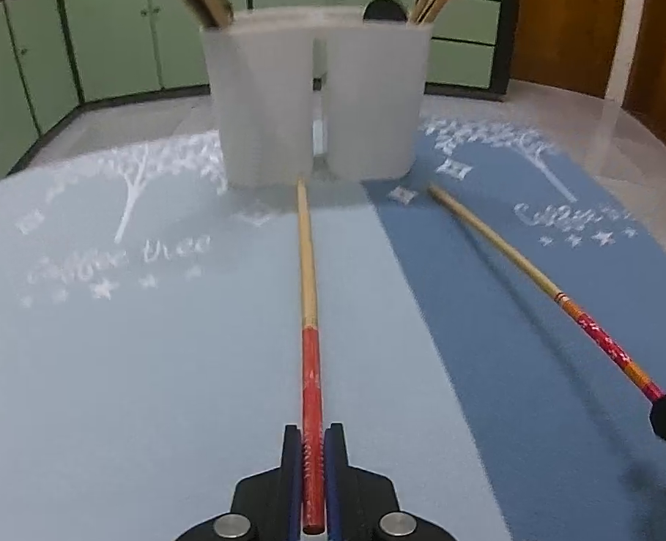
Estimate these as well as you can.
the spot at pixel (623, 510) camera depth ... 14.3 centimeters
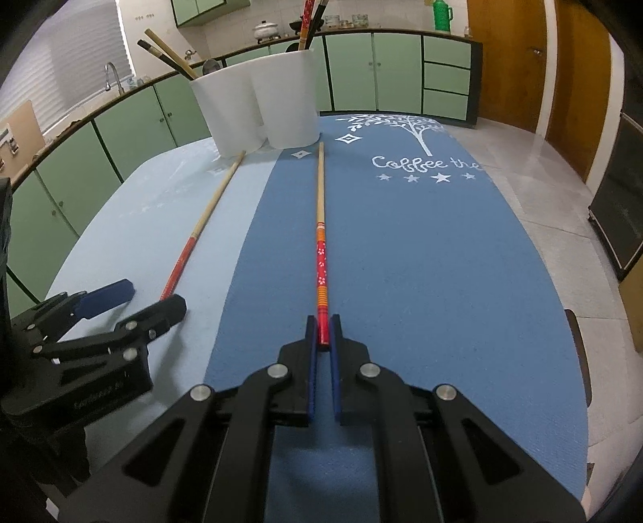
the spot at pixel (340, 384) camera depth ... 7.3 centimeters
